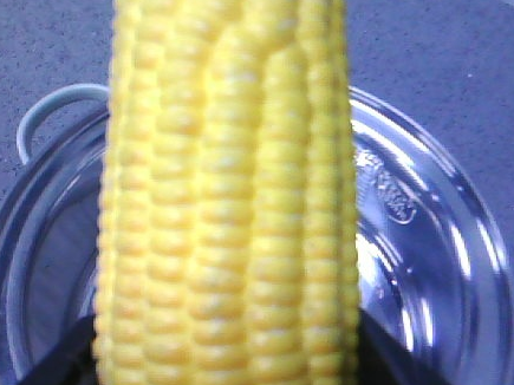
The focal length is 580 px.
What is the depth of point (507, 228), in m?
0.416
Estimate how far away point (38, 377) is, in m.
0.083
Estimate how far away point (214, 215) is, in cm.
8.3
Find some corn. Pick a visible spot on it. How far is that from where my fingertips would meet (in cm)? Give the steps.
Where the fingertips would meet: at (226, 356), depth ≈ 11.7 cm
Corn: at (227, 304), depth ≈ 8.2 cm
Forward = object depth - fingertip depth = 8.2 - 11.7 = -3.5 cm
Right of the fingertips ≈ -0.1 cm
Down from the fingertips ≈ -1.7 cm
Total distance = sqrt(forward^2 + right^2 + down^2) = sqrt((-3.5)^2 + (-0.1)^2 + (-1.7)^2) = 3.9 cm
